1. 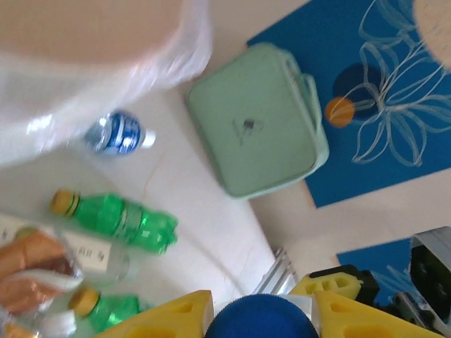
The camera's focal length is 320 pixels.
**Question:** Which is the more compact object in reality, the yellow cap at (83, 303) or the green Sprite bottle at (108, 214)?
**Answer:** The yellow cap

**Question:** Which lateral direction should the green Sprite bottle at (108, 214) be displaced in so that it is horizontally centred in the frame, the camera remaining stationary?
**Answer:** Right

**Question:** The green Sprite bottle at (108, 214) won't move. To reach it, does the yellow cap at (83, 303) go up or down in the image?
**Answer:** Up

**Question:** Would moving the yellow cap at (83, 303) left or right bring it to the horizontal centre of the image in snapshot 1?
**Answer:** Right

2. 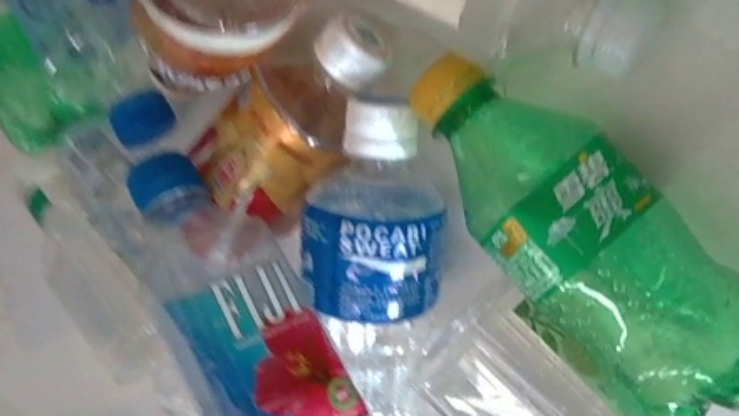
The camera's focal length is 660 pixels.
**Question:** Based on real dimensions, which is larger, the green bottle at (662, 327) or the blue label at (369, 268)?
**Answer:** The green bottle

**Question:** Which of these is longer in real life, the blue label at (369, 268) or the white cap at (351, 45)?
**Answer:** The blue label

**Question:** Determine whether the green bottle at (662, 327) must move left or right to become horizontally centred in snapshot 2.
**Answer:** Left

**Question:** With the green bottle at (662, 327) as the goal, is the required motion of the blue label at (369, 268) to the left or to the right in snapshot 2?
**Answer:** Right

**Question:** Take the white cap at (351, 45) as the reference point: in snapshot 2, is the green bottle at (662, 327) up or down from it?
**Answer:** Down

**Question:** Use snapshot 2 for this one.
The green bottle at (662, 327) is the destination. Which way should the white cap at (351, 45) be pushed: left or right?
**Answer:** Right

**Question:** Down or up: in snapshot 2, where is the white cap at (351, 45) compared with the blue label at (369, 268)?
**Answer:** Up

